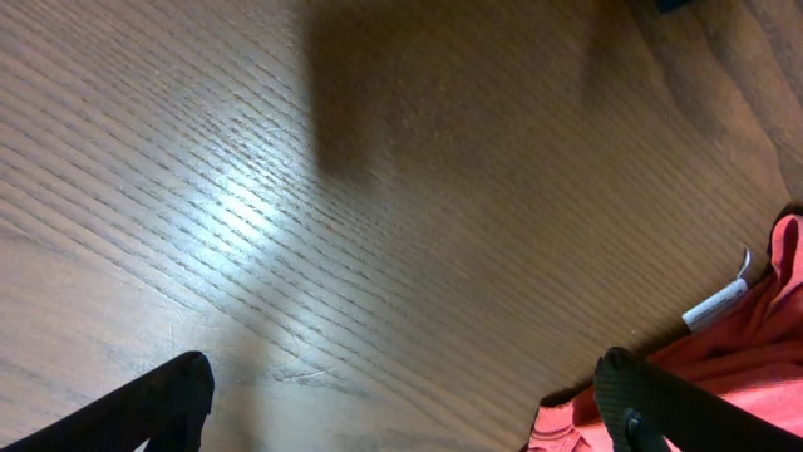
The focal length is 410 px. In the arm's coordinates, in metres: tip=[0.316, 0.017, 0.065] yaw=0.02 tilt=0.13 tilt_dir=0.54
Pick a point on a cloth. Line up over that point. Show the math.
Cloth: at (740, 358)
Where the gripper would land: (381, 237)
Gap right in the picture ≈ 0.173 m
Gap up in the picture ≈ -0.065 m
Picture right, in the arm's axes = (cos(yaw), sin(yaw)) = (cos(0.02), sin(0.02)) = (1.000, 0.020)
Picture up, in the arm's axes = (-sin(yaw), cos(yaw)) = (-0.020, 1.000)
Move = gap right * picture right + gap up * picture up = 0.173 * (1.000, 0.020) + (-0.065) * (-0.020, 1.000) = (0.174, -0.062) m
New position = tip + move = (0.316, 0.017) + (0.174, -0.062) = (0.490, -0.045) m
Length of the move = sqrt(0.174^2 + (-0.062)^2) = 0.185 m
Lined up before moving (within 0.02 m)? 0.185 >= 0.02, so no
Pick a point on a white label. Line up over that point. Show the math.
White label: at (707, 313)
Where the gripper would land: (381, 237)
Gap right in the picture ≈ 0.158 m
Gap up in the picture ≈ -0.046 m
Picture right, in the arm's axes = (cos(yaw), sin(yaw)) = (cos(0.02), sin(0.02)) = (1.000, 0.020)
Picture up, in the arm's axes = (-sin(yaw), cos(yaw)) = (-0.020, 1.000)
Move = gap right * picture right + gap up * picture up = 0.158 * (1.000, 0.020) + (-0.046) * (-0.020, 1.000) = (0.159, -0.043) m
New position = tip + move = (0.316, 0.017) + (0.159, -0.043) = (0.475, -0.026) m
Length of the move = sqrt(0.159^2 + (-0.043)^2) = 0.165 m
Lined up before moving (within 0.02 m)? 0.165 >= 0.02, so no
